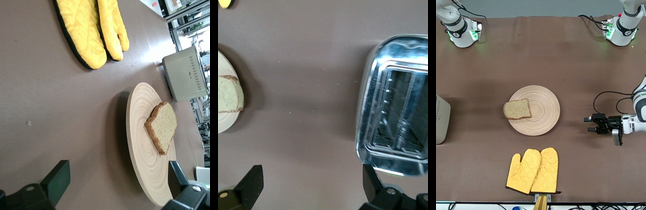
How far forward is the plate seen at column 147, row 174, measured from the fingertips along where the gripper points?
21 cm.
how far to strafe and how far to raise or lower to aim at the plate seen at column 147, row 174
5 cm right, 11 cm down.
